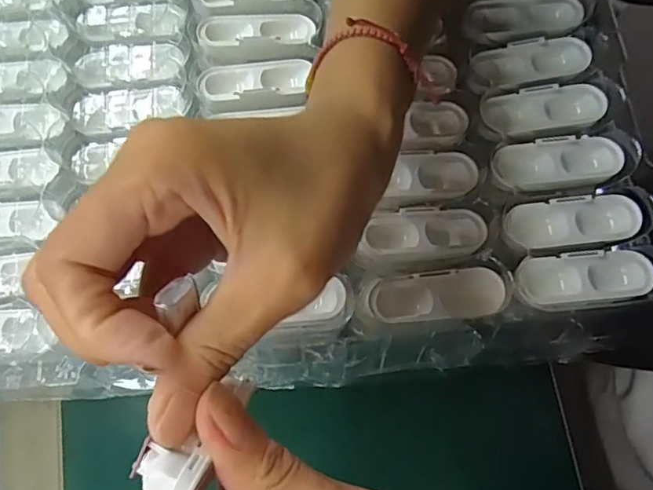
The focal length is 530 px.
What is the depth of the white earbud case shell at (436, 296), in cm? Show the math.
Edges: (365, 306), (507, 289)
Real size ≈ 7.0 cm
Size in pixels = sqrt((507 - 365)^2 + (306 - 289)^2) = 143 px
Depth = focal length * real size / size in pixels = 530 * 7.0 / 143 = 25.9 cm
